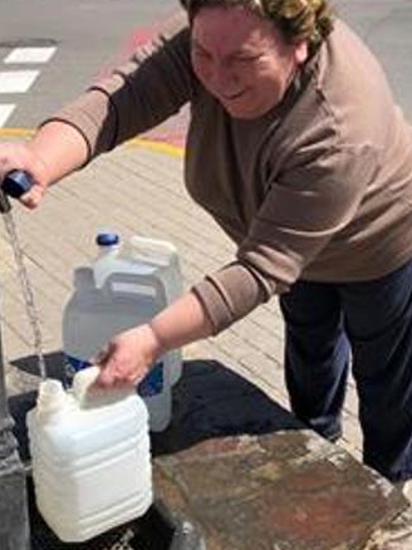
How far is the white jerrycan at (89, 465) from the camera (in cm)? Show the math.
Endpoints: (90, 366), (89, 540)
Real size ≈ 35.6 cm
Size in the image = √((90 - 89)² + (540 - 366)²) = 174 px
Focal length ≈ 1010 px
Distance = focal length · real size / size in the image = 1010 · 35.6 / 174 = 206.6 cm
